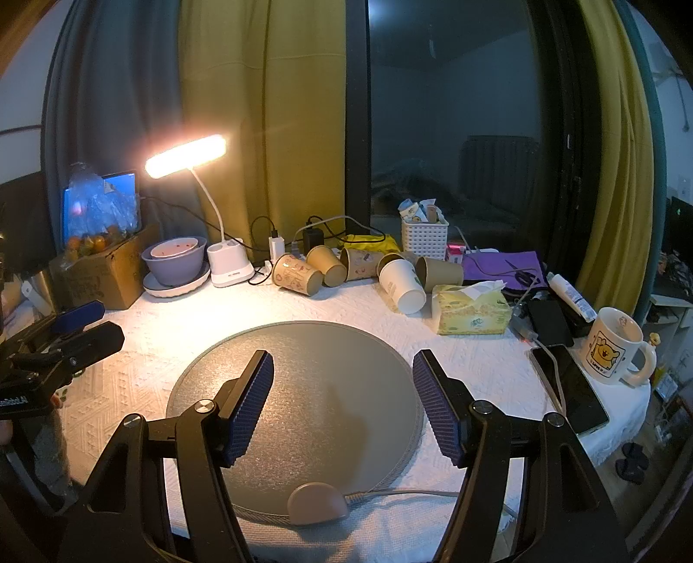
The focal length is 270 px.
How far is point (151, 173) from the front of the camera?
0.36 meters

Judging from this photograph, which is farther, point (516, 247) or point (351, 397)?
point (516, 247)

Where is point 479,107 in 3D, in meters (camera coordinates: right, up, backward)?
(0.453, 0.585, -0.661)

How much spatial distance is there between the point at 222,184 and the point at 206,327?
0.32 metres

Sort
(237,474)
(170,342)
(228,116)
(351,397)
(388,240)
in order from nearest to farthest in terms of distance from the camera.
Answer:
(237,474) → (351,397) → (170,342) → (228,116) → (388,240)

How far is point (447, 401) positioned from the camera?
0.254ft

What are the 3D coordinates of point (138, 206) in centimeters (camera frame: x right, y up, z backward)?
(-52.7, 19.8, -51.7)

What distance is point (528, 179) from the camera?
2.749ft

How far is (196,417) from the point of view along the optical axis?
6.5 cm

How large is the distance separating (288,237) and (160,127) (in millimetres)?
444

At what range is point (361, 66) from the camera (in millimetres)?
500

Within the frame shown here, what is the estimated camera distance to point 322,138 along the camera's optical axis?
0.52 meters

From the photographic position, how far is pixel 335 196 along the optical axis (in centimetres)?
60.3

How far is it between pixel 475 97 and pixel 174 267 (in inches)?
39.33

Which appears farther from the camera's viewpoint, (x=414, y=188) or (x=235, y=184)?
(x=414, y=188)

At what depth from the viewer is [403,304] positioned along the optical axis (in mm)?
442

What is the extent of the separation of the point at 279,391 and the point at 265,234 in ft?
1.37
